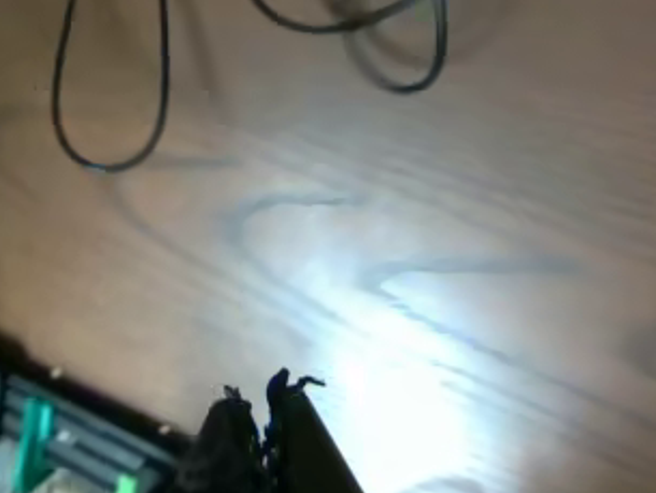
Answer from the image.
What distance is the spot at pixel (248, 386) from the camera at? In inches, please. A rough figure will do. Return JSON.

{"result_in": 18}

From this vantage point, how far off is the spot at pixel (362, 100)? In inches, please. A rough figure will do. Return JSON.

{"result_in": 15}

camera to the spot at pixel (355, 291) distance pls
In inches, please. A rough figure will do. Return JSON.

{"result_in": 17}

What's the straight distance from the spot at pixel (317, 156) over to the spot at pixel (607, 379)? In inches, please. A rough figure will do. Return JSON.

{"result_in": 8}

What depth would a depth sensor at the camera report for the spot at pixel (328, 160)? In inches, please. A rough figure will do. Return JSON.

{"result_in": 16}

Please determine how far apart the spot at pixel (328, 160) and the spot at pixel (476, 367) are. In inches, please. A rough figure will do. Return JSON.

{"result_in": 6}

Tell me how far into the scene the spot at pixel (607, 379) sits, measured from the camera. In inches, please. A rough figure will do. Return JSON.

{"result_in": 15}

